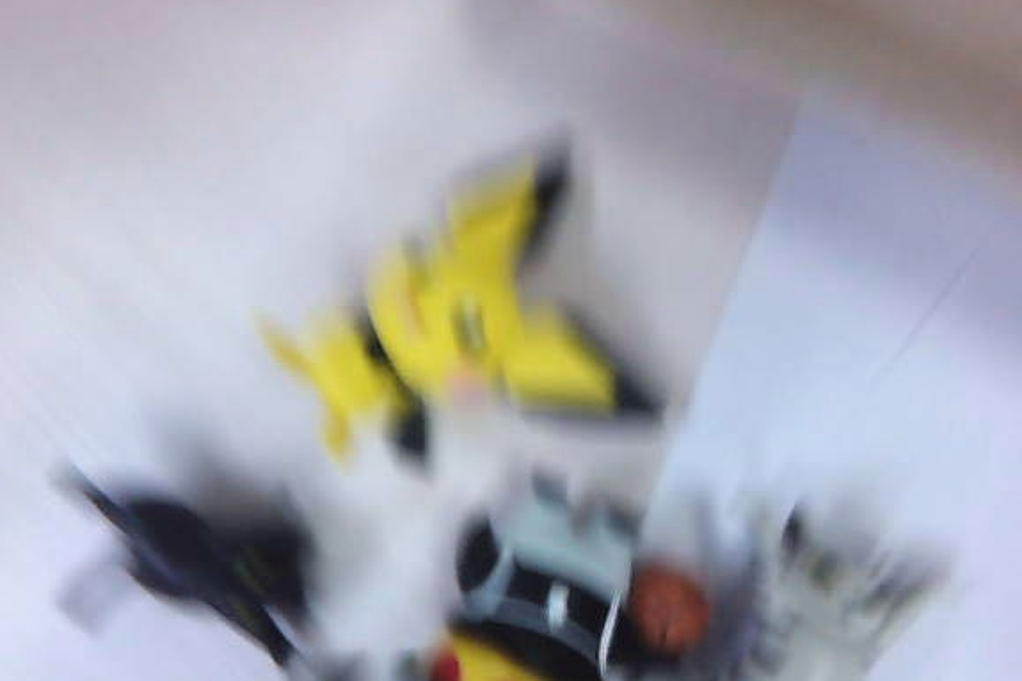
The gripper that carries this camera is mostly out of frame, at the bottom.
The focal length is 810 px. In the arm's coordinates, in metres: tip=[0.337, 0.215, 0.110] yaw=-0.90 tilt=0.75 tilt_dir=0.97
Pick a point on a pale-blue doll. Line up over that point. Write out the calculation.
Pale-blue doll: at (551, 624)
Where the gripper would land: (496, 598)
Error right in the image ≈ 0.010 m
Error up in the image ≈ -0.004 m
Image right, in the arm's axes = (cos(yaw), sin(yaw)) = (cos(-0.90), sin(-0.90)) = (0.622, -0.783)
Image up, in the arm's axes = (-sin(yaw), cos(yaw)) = (0.783, 0.622)
Move = error right × image right + error up × image up = 0.010 × (0.622, -0.783) + (-0.004) × (0.783, 0.622) = (0.003, -0.010) m
Target = tip + move = (0.337, 0.215) + (0.003, -0.010) = (0.340, 0.205) m
Length of the move = √(0.003² + (-0.010)²) = 0.010 m
Already lined up (within 0.02 m)? 0.010 < 0.02, so yes
